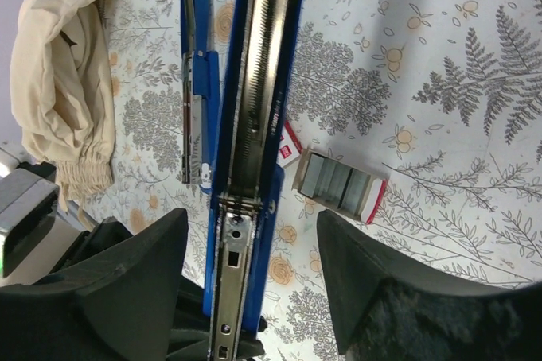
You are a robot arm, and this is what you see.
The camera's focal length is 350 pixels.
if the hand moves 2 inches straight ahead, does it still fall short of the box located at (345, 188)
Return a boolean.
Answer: True
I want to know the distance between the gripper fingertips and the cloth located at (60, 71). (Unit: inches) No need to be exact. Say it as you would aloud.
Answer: Seventeen inches
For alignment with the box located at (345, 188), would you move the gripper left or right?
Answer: Right
